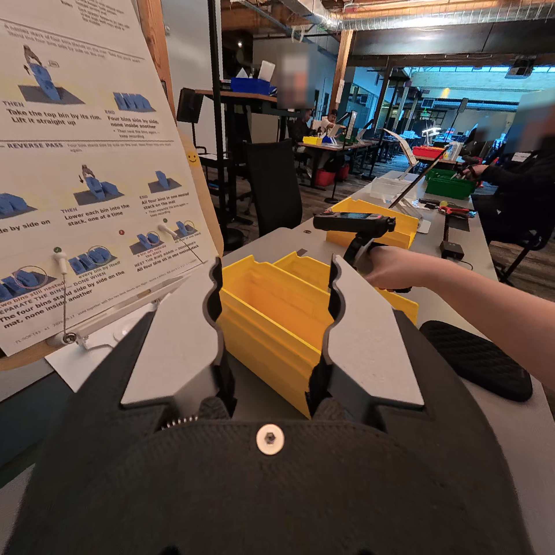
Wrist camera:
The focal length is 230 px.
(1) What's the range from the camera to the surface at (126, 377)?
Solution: 6.7 cm
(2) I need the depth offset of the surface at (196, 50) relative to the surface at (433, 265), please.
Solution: 391.9 cm
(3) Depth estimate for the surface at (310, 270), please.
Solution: 55.1 cm
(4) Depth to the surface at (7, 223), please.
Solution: 22.5 cm
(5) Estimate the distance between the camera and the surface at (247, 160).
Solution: 92.7 cm
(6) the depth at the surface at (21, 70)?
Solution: 22.7 cm
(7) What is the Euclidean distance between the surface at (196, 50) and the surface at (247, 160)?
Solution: 513.4 cm
